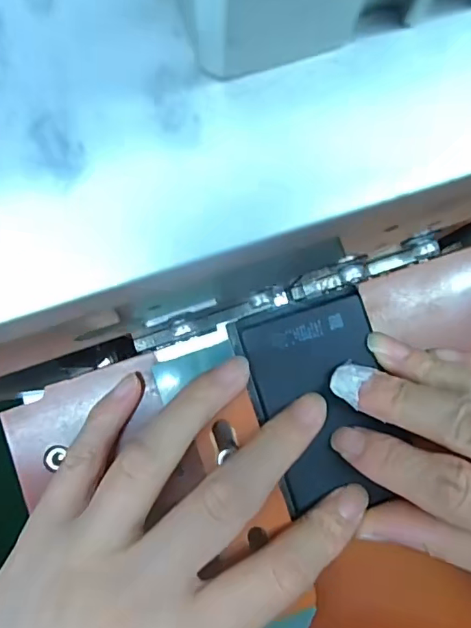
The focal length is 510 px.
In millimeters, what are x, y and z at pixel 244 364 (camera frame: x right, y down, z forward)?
(3, 17, 173)

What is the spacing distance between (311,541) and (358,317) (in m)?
0.079

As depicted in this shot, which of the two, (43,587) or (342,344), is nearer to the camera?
(43,587)

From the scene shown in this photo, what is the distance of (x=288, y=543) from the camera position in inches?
6.34

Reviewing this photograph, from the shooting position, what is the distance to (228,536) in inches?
5.84

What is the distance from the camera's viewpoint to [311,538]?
0.163m

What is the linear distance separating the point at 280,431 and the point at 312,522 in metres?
0.032

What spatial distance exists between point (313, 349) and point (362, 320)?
0.071 feet

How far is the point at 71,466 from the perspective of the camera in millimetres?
168

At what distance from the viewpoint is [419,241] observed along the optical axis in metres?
0.162

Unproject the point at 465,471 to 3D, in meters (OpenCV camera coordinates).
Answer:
(0.068, 0.047, 0.149)

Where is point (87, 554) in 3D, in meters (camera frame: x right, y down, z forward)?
(-0.044, 0.072, 0.151)

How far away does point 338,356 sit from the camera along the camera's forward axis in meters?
0.185

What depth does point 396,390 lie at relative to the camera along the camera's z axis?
16.8 cm

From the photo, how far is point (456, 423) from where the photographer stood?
0.154 metres

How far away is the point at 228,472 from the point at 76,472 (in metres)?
0.053

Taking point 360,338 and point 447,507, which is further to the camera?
point 360,338

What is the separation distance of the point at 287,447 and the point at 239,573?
0.041 metres

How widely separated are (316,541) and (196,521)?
4.1 cm

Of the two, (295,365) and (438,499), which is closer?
(438,499)

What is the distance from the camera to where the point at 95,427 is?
17.4 centimetres
